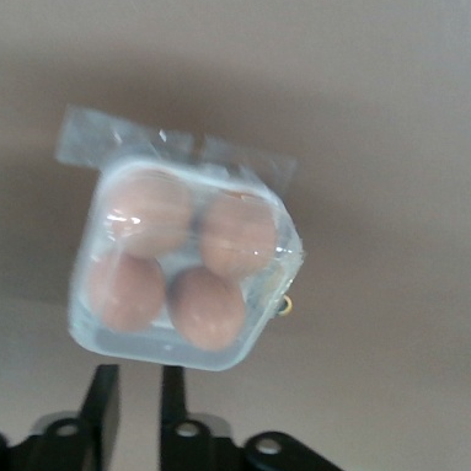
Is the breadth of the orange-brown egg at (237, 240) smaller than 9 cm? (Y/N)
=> Y
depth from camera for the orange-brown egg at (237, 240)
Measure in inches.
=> Approx. 8.8 in
